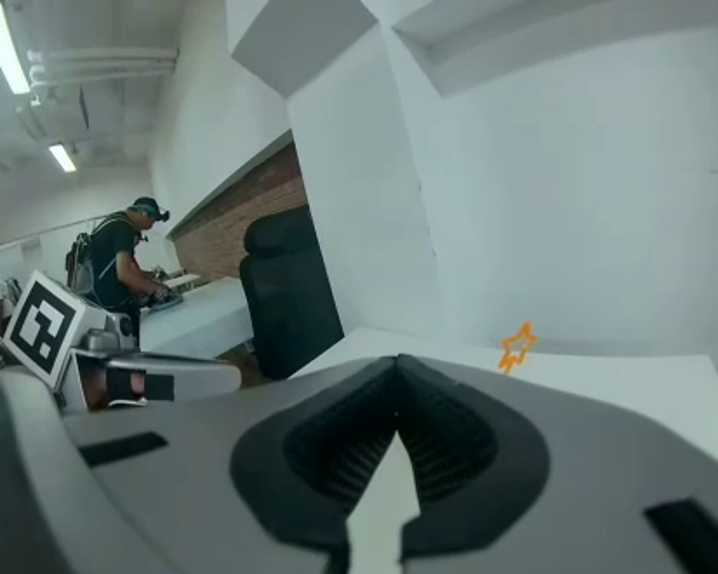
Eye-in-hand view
How far would I have to move to get from the surface at [153, 249] to the surface at [405, 30] in a straight line? In cm, please. A rough figure will do. Reply in plain English.
Answer: My estimate is 509 cm.
closest to cam between the surface at [444, 47] and the surface at [153, 249]? Reply in plain English.
Answer: I'd say the surface at [444, 47].
How far away from the viewer does the surface at [405, 30] sit? In cm, please. A rough figure will do. Reply in plain English.
Answer: I'd say 39 cm.
Which is closest to the camera between the surface at [444, 93] and the surface at [232, 157]? Reply in plain English.
Answer: Looks like the surface at [444, 93].
At what distance from the camera does the surface at [640, 173] appear? In cm, please. A rough figure will do. Reply in plain English.
Answer: 30 cm, roughly.
